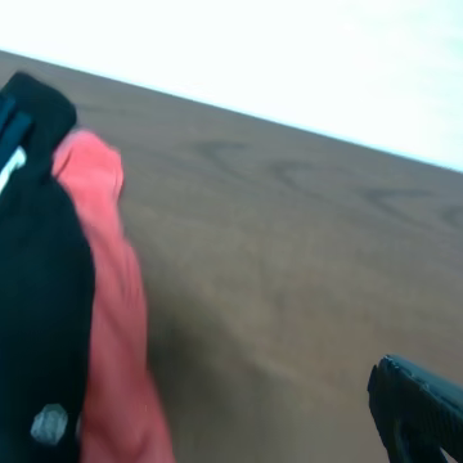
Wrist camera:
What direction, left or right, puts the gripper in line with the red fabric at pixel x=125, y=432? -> left
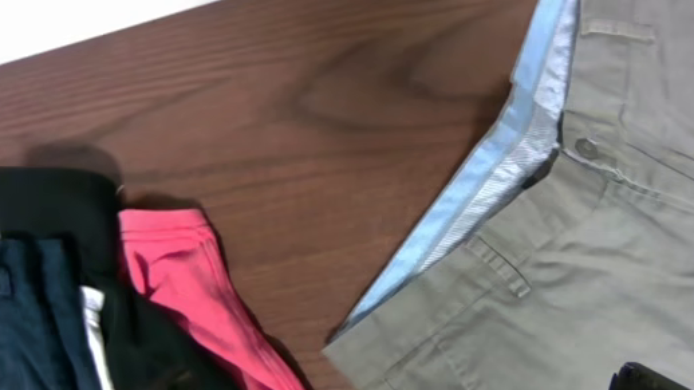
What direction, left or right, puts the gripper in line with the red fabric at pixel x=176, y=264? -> left
